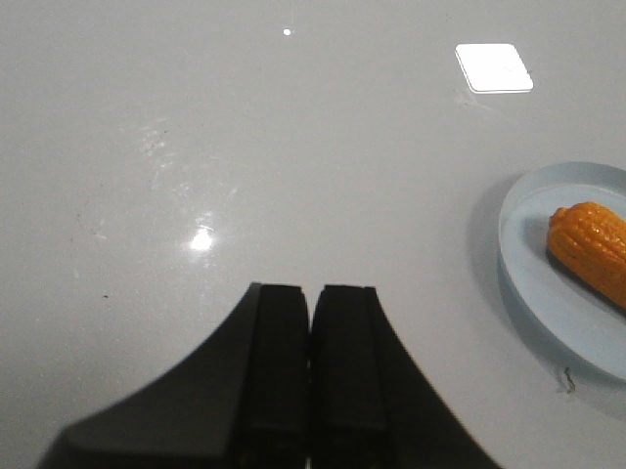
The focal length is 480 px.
### Which of the two, the point at <333, 307> or the point at <448, 314>, is further from the camera?
point at <448, 314>

### What is the depth value of the corn at <593, 245>, in centimeters? Just the number.
34.1

### How far is the corn at <593, 245> from the plate at <532, 283>, in centimeters? Just the number.
4.9

### Find the depth of the plate at <532, 283>. Measure in centimeters. Just the number.
35.7

### I need to know which of the point at <253, 126> and the point at <218, 236> is farther from the camera.
point at <253, 126>

